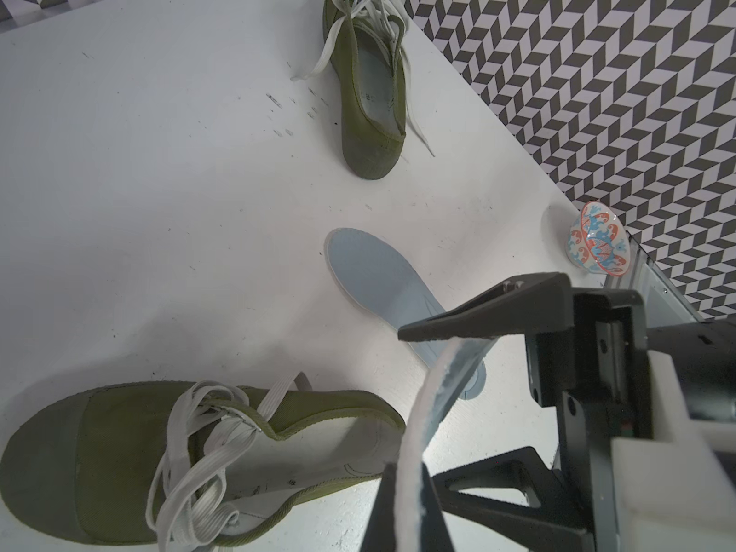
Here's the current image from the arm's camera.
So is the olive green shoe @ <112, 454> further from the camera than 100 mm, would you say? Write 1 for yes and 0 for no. 1
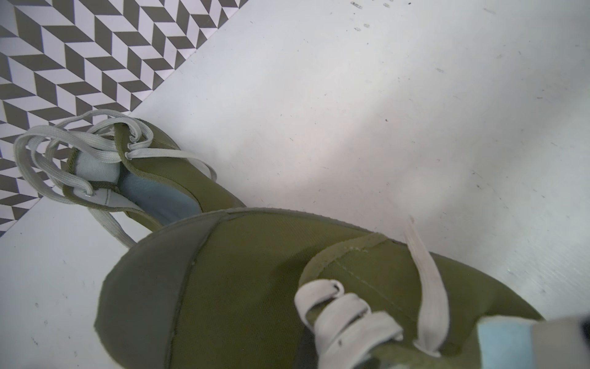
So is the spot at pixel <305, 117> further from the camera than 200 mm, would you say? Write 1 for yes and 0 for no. 1
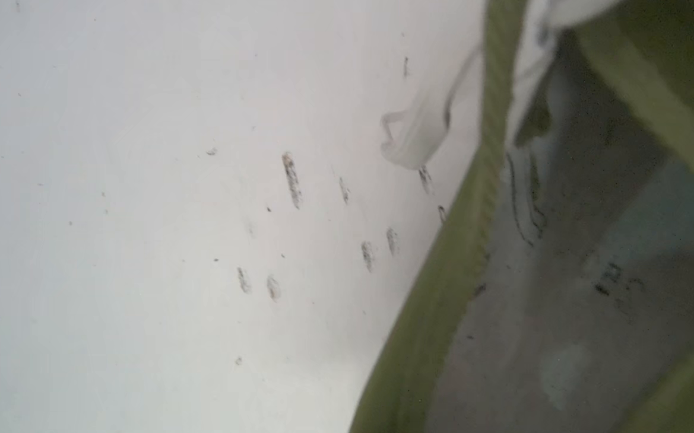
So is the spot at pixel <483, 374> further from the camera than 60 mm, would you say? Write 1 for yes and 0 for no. 1
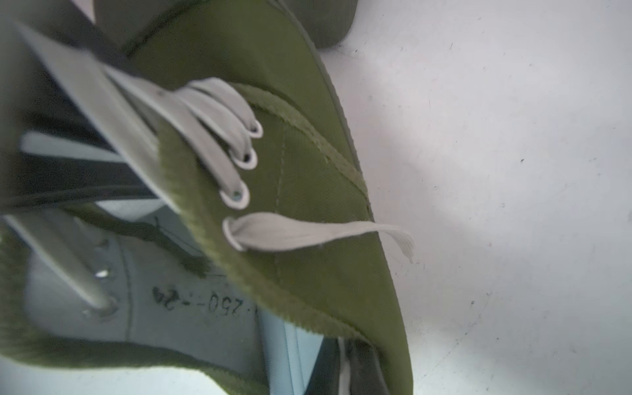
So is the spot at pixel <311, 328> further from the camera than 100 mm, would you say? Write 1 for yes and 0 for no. 0
